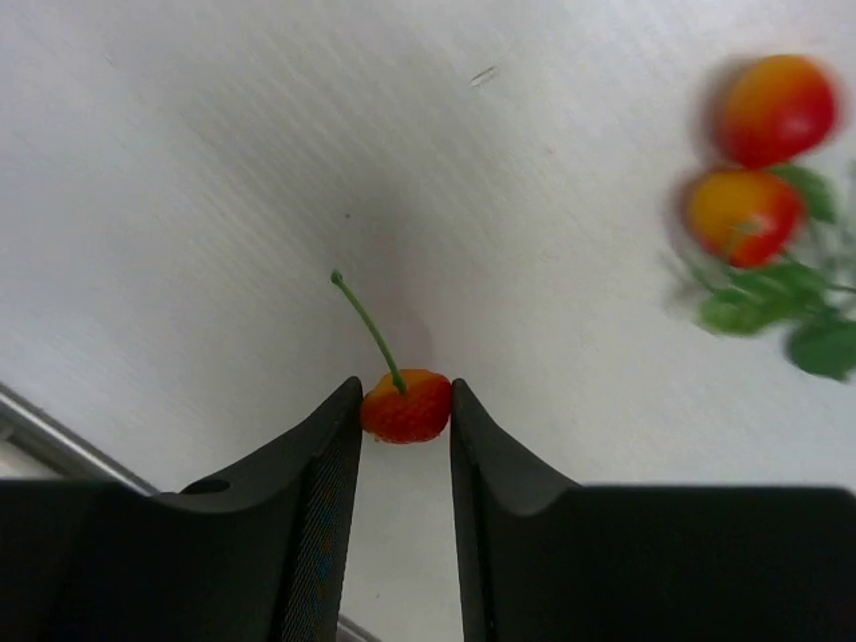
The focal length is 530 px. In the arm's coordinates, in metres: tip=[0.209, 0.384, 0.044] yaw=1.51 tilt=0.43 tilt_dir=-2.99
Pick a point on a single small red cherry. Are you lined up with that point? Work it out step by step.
Single small red cherry: pixel (408, 408)
Going straight down, the gripper lands at: (406, 387)
Gap right in the image ≈ 0.002 m
Gap up in the image ≈ 0.000 m
Image right, in the arm's axes = (cos(yaw), sin(yaw)) = (cos(1.51), sin(1.51)) = (0.061, 0.998)
Image up, in the arm's axes = (-sin(yaw), cos(yaw)) = (-0.998, 0.061)
Move = gap right × image right + gap up × image up = 0.002 × (0.061, 0.998) + 0.000 × (-0.998, 0.061) = (0.000, 0.002) m
Target = tip + move = (0.209, 0.384) + (0.000, 0.002) = (0.209, 0.386) m
Distance to move = √(0.000² + 0.002²) = 0.002 m
Lined up (within 0.02 m)? 0.002 < 0.02, so yes
